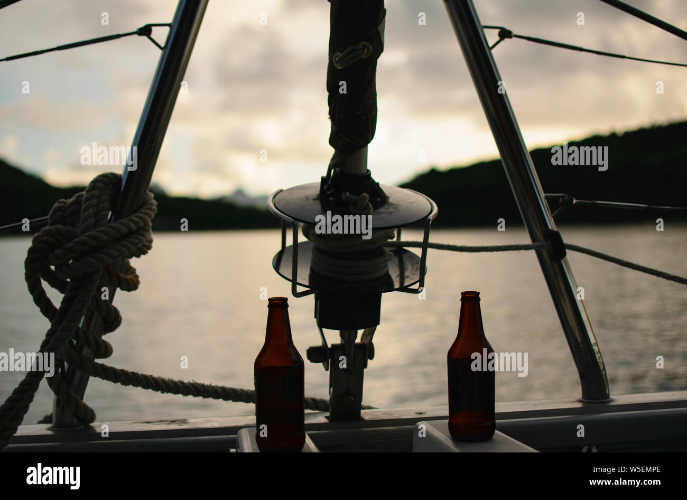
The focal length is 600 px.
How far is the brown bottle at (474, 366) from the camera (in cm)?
89.0
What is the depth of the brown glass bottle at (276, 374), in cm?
84.5
